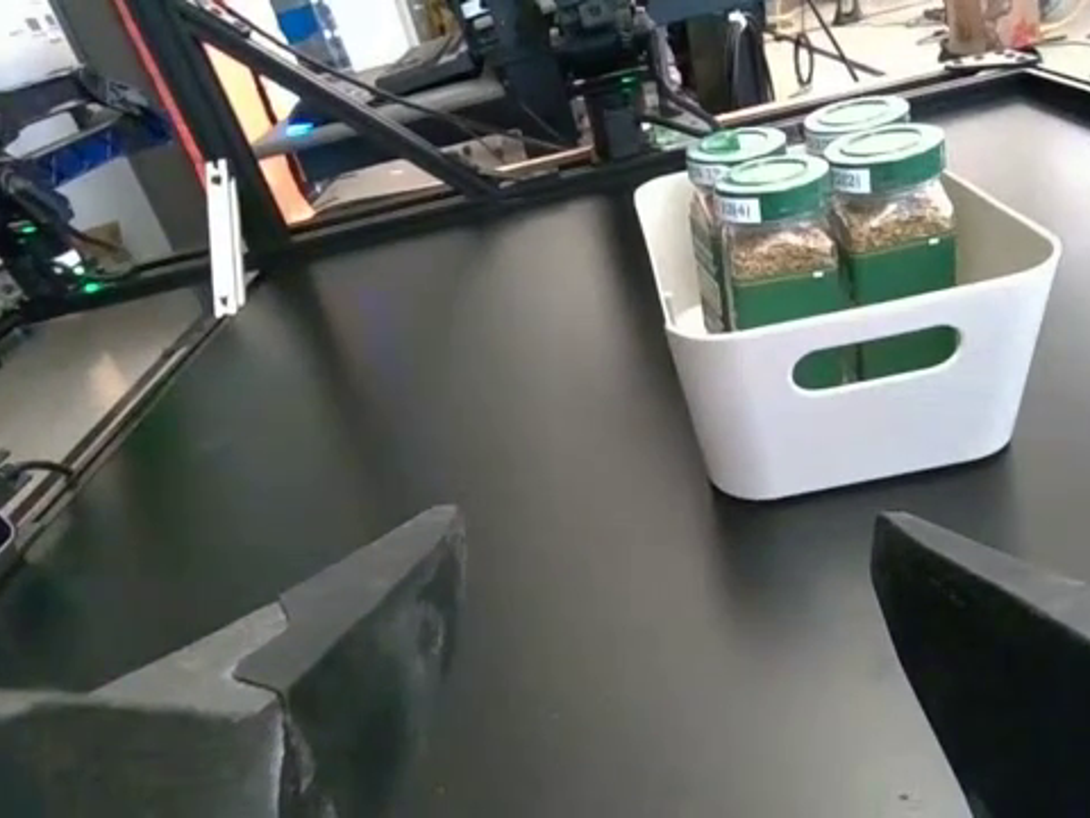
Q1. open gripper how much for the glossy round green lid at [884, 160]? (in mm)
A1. 41 millimeters.

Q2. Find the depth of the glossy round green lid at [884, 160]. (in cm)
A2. 27.3 centimeters.

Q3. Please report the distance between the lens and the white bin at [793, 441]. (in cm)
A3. 28.1 centimeters.

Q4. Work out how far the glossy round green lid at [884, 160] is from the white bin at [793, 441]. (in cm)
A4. 11.0 centimeters.

